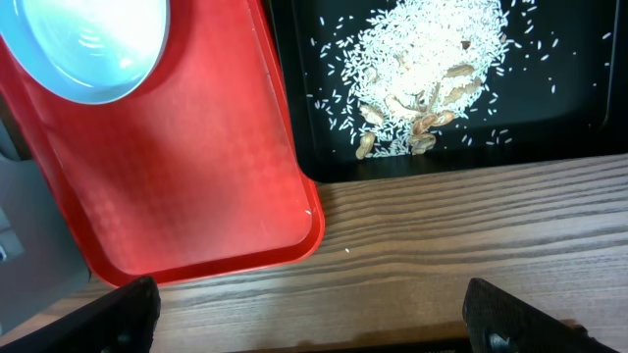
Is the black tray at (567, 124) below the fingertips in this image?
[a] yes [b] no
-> b
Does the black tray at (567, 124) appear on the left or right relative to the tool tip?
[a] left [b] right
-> b
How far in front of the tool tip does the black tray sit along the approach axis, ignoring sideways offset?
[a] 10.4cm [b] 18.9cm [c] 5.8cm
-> b
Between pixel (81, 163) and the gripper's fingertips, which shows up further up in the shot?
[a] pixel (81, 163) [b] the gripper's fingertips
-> a
